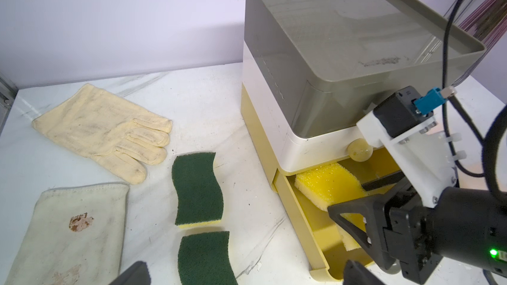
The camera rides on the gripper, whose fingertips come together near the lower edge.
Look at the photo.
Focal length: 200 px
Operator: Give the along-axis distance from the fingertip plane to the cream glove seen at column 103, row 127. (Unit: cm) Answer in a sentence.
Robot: For the fingertips to be even with the cream glove seen at column 103, row 127, the arm must advance 30.3 cm.
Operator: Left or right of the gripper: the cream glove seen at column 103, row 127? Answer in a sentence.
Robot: Compared with the jaws, the cream glove seen at column 103, row 127 is off to the left.
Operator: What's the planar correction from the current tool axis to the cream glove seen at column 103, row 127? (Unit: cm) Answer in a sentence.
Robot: The in-plane displacement from the gripper axis to the cream glove seen at column 103, row 127 amounts to 27.4 cm left and 3.5 cm down.
